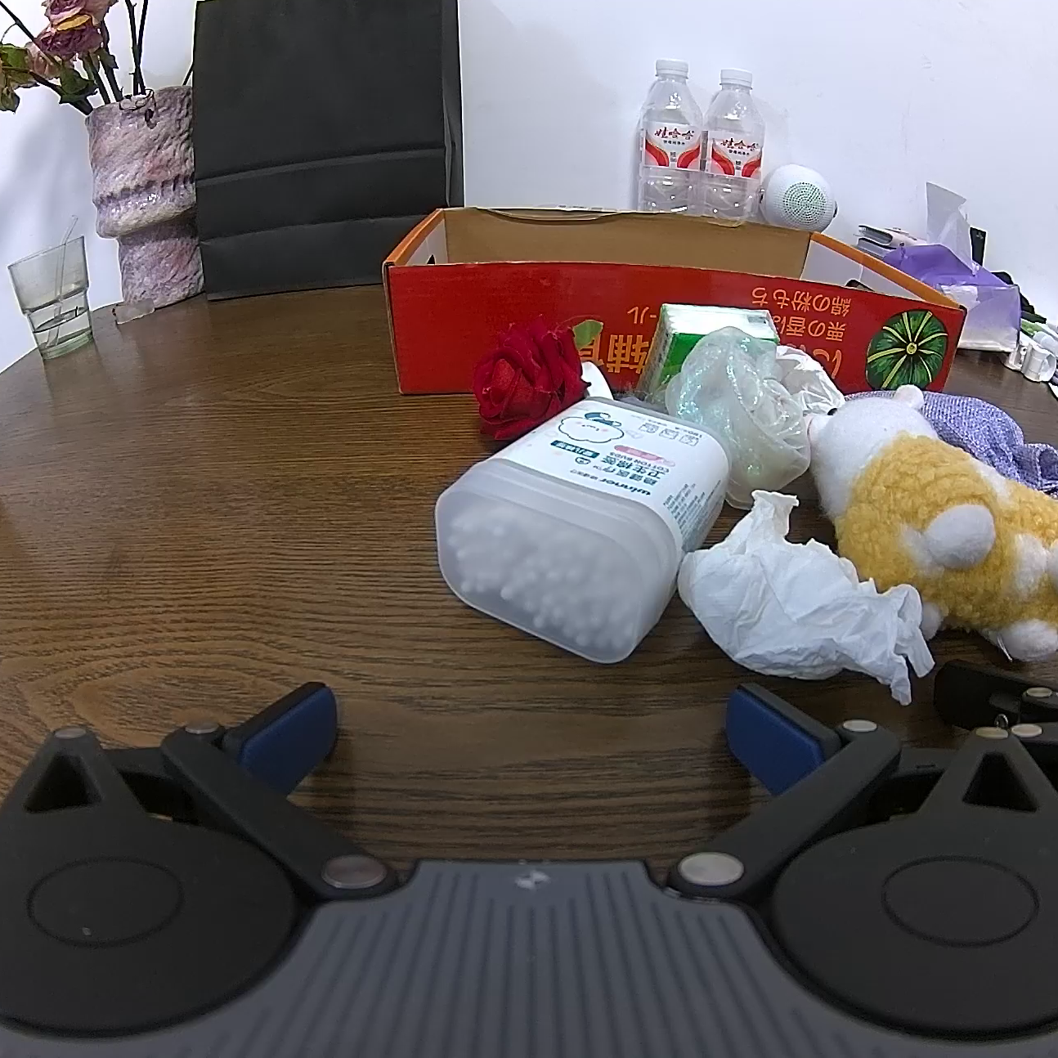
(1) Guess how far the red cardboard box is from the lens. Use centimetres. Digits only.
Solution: 26.5
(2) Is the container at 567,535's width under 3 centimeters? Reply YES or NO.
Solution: NO.
